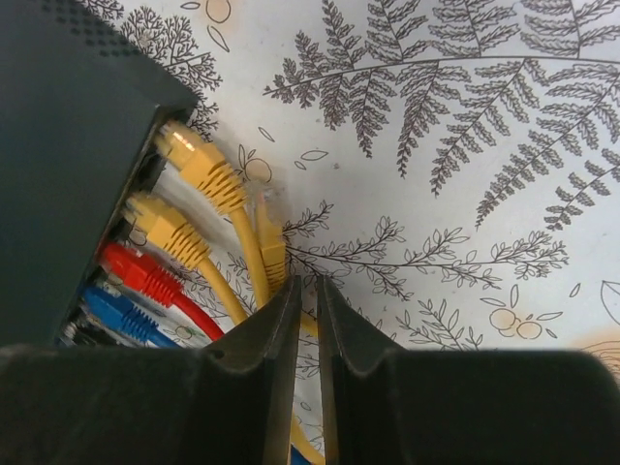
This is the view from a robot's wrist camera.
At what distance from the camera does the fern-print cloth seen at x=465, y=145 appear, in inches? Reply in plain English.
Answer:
The depth of the fern-print cloth seen at x=465, y=145 is 4.6in.
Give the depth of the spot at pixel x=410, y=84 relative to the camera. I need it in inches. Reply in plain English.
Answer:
The spot at pixel x=410, y=84 sits 4.5in from the camera.
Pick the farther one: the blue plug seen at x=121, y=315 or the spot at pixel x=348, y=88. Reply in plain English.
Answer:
Comparing how far the blue plug seen at x=121, y=315 and the spot at pixel x=348, y=88 are from the camera, the farther is the blue plug seen at x=121, y=315.
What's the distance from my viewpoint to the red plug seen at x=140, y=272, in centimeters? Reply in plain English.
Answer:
From the viewpoint of this photo, the red plug seen at x=140, y=272 is 15.1cm away.
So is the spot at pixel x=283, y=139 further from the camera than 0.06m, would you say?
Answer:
yes
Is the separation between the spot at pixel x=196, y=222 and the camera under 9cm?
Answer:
no
